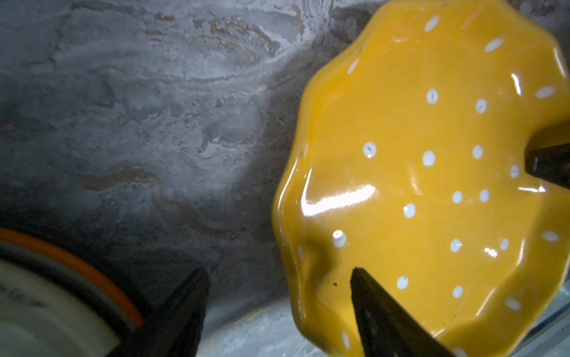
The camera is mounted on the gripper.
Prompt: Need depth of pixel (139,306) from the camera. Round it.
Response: 0.10 meters or so.

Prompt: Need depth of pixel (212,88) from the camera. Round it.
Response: 0.10 meters or so.

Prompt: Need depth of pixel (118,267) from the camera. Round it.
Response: 0.10 meters or so.

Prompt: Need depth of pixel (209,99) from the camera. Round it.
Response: 0.10 meters or so.

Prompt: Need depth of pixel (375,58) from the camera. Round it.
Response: 0.10 meters or so.

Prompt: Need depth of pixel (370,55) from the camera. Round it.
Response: 0.10 meters or so.

